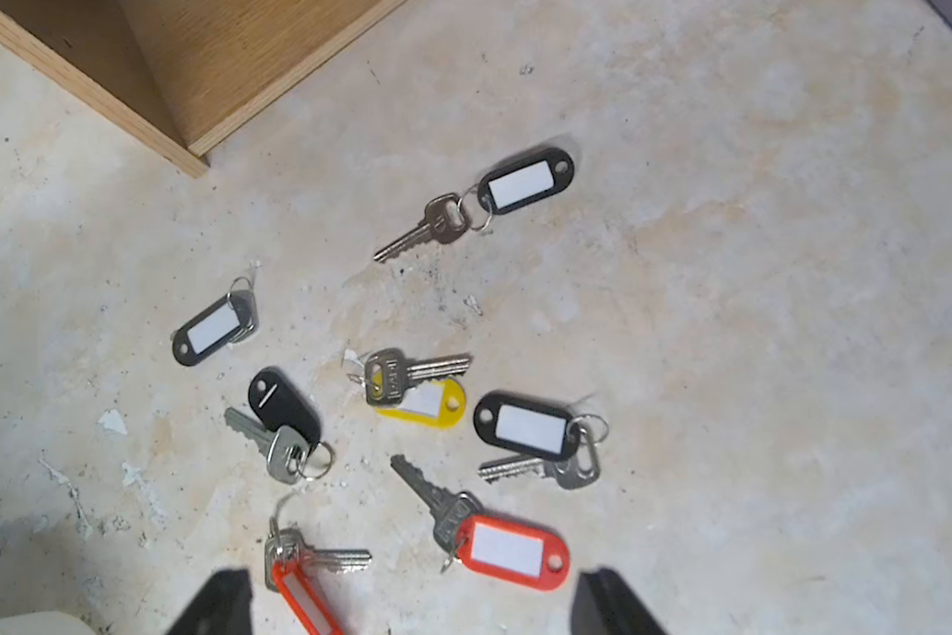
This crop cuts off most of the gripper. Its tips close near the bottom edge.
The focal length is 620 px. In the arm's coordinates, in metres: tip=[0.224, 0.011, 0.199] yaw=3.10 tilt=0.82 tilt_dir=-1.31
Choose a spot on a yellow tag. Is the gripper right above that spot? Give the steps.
Yellow tag: at (430, 405)
Going straight down, the gripper lands at: (520, 516)
Offset right in the image ≈ -0.039 m
Offset up in the image ≈ 0.044 m
Image right, in the arm's axes = (cos(yaw), sin(yaw)) = (cos(3.10), sin(3.10)) = (-0.999, 0.042)
Image up, in the arm's axes = (-sin(yaw), cos(yaw)) = (-0.042, -0.999)
Move = offset right × image right + offset up × image up = -0.039 × (-0.999, 0.042) + 0.044 × (-0.042, -0.999) = (0.037, -0.046) m
Goal = tip + move = (0.224, 0.011) + (0.037, -0.046) = (0.261, -0.035) m
Distance to move = √(0.037² + (-0.046)²) = 0.059 m
Lined up (within 0.02 m)? 0.059 ≥ 0.02, so no
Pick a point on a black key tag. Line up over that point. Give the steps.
Black key tag: at (534, 428)
Going straight down, the gripper lands at: (520, 516)
Offset right in the image ≈ 0.009 m
Offset up in the image ≈ 0.034 m
Image right, in the arm's axes = (cos(yaw), sin(yaw)) = (cos(3.10), sin(3.10)) = (-0.999, 0.042)
Image up, in the arm's axes = (-sin(yaw), cos(yaw)) = (-0.042, -0.999)
Move = offset right × image right + offset up × image up = 0.009 × (-0.999, 0.042) + 0.034 × (-0.042, -0.999) = (-0.010, -0.034) m
Goal = tip + move = (0.224, 0.011) + (-0.010, -0.034) = (0.214, -0.023) m
Distance to move = √((-0.010)² + (-0.034)²) = 0.035 m
Lined up before the move (within 0.02 m)? 0.035 ≥ 0.02, so no
